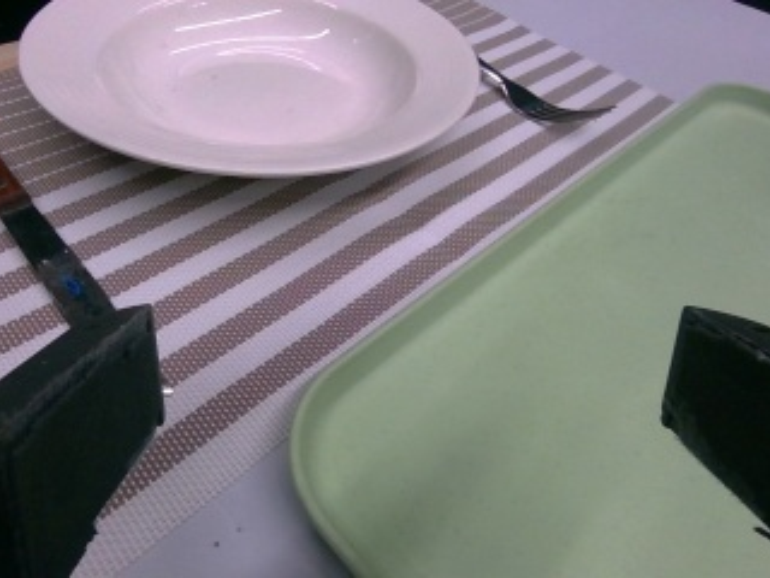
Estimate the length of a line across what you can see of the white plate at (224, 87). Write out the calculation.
Physical size ≈ 18.8 cm
Edges: (30, 87), (475, 87)
Size in the image = 475 - 30 = 445 px
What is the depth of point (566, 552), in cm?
14.5
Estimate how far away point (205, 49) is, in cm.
28.6
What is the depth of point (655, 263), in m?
0.227
